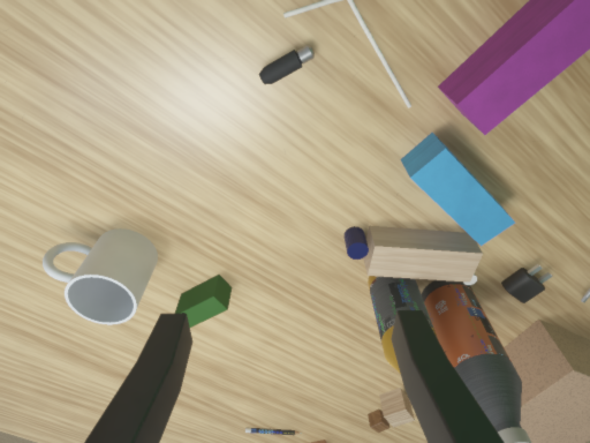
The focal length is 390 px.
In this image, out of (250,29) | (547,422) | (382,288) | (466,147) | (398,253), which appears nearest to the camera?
(250,29)

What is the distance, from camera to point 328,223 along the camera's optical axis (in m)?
0.46

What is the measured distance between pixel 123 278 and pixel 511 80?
0.40 metres

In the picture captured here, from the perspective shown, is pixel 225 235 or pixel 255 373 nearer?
pixel 225 235

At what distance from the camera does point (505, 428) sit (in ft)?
1.19

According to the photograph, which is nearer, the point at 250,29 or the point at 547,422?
the point at 250,29

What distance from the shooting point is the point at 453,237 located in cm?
45.5

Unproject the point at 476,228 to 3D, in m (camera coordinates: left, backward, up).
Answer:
(-0.191, -0.412, -0.008)

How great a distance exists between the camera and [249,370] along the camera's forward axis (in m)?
0.61

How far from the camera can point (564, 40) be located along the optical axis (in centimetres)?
29.8

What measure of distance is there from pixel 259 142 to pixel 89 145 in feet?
0.57

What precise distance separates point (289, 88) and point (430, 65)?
5.15 inches

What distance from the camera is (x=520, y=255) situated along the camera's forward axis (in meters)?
0.48

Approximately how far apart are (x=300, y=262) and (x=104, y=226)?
0.24 metres

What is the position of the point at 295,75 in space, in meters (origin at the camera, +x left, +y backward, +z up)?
(-0.001, -0.364, 0.135)

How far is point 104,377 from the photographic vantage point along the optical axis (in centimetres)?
62.0

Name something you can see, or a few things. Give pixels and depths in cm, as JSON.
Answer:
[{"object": "plug", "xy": [286, 65], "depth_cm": 34.3}, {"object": "bottle", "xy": [477, 354], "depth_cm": 40.7}, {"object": "block", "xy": [519, 60], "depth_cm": 30.6}, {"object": "cap", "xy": [356, 242], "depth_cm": 43.4}, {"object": "mug", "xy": [111, 262], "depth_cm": 41.1}]

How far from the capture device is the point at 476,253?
0.43 meters
